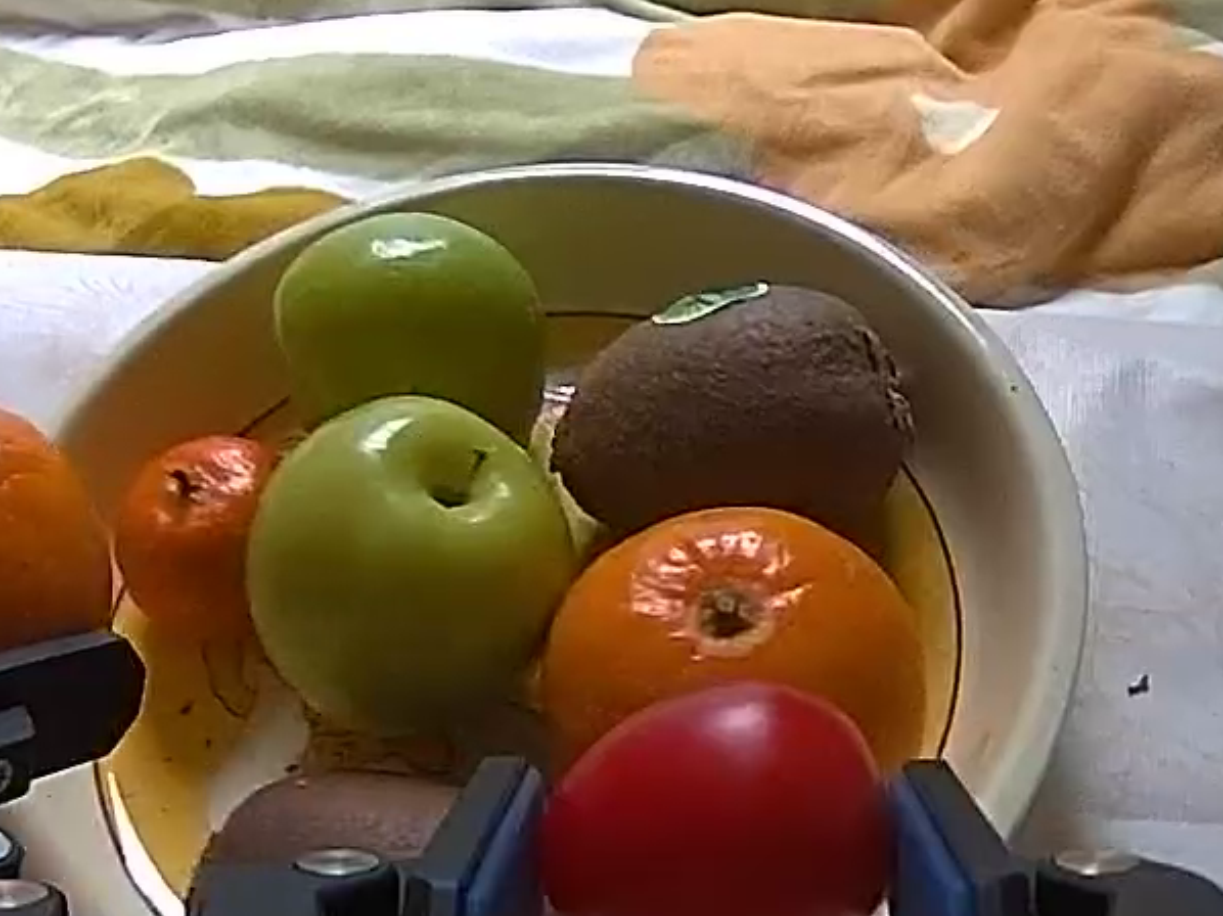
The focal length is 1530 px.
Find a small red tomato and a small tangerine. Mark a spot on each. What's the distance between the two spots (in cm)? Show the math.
Small red tomato: at (714, 827), depth ~ 12.9 cm
Small tangerine: at (193, 520), depth ~ 26.6 cm
Difference in the image plane ~ 9.5 cm
Depth difference = 26.6 - 12.9 = 13.7 cm
Distance = sqrt(difference in the image plane**2 + depth difference**2) = sqrt(9.5**2 + 13.7**2) = 16.7 cm
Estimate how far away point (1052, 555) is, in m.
0.244
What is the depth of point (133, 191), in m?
0.685
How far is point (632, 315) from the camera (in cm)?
32.3
